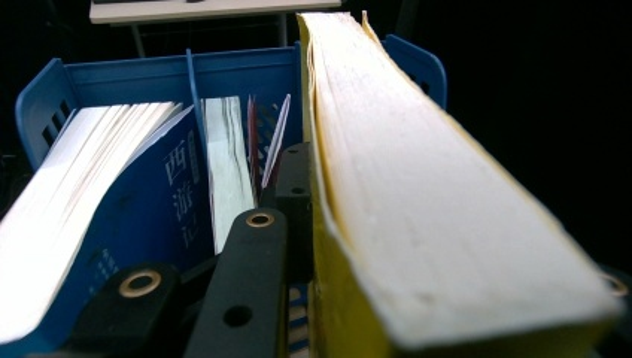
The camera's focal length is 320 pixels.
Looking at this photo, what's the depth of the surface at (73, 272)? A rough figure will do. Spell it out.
five inches
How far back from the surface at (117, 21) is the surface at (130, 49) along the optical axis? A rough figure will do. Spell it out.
fifteen inches
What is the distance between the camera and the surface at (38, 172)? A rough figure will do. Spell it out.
six inches
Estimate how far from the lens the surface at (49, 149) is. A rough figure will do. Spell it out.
seven inches
